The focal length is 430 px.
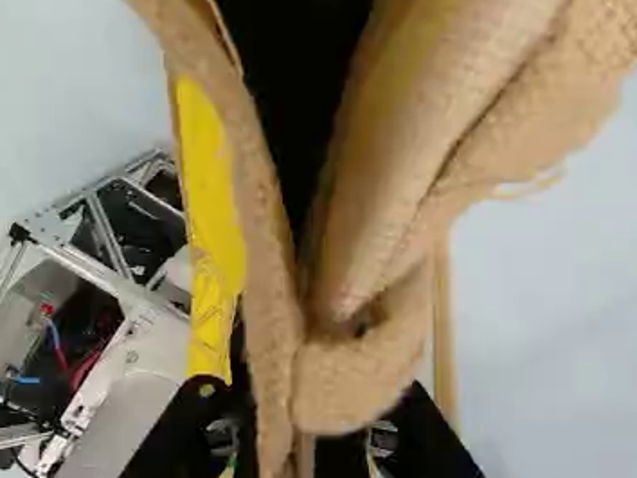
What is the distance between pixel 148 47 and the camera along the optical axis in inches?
36.46

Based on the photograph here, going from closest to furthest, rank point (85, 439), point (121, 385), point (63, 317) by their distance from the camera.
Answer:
1. point (85, 439)
2. point (121, 385)
3. point (63, 317)

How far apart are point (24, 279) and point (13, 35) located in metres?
0.679

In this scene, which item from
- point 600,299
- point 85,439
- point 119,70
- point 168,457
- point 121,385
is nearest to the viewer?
point 168,457

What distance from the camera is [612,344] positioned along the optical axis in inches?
47.28

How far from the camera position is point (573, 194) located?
1.044 m

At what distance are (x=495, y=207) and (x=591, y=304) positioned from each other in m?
0.388

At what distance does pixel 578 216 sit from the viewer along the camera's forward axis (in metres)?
1.065

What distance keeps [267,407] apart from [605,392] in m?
1.450

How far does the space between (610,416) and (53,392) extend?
141.6 centimetres

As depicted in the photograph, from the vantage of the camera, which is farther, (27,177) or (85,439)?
(27,177)

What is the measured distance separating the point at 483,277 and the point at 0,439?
1.033 m

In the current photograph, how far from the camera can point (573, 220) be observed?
1069mm

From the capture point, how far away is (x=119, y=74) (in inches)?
37.49

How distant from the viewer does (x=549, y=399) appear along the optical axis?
1273 mm

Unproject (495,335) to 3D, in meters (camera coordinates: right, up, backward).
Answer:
(0.471, -0.254, -1.199)

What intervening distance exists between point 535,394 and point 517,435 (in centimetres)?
15.3

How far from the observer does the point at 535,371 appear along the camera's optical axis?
123.9cm

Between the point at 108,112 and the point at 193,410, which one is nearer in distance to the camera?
the point at 193,410

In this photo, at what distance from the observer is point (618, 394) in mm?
1262

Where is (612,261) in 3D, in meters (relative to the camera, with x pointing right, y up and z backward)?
(0.731, -0.053, -1.109)

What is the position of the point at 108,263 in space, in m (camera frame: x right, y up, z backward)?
(-0.262, -0.029, -0.525)

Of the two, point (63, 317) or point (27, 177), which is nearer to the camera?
point (63, 317)
